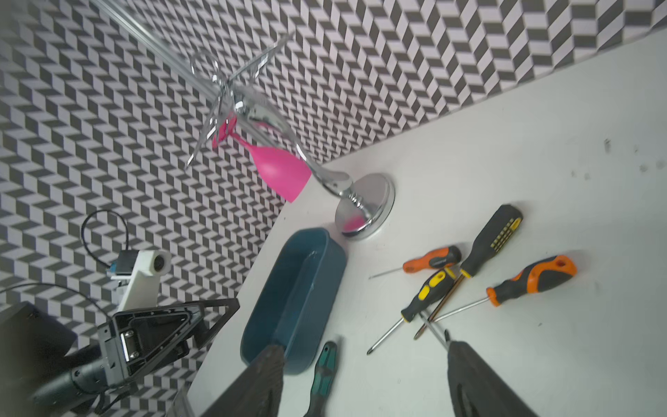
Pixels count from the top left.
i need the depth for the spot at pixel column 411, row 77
About 45.3 cm.

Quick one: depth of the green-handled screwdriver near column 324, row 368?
About 32.3 cm.

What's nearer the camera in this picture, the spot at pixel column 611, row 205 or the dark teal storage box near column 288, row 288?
The spot at pixel column 611, row 205.

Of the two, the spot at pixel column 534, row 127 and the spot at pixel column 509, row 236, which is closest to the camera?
The spot at pixel column 509, row 236.

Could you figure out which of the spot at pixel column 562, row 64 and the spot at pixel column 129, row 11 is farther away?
The spot at pixel column 129, row 11.

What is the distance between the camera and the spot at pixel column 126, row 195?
About 55.8 cm.

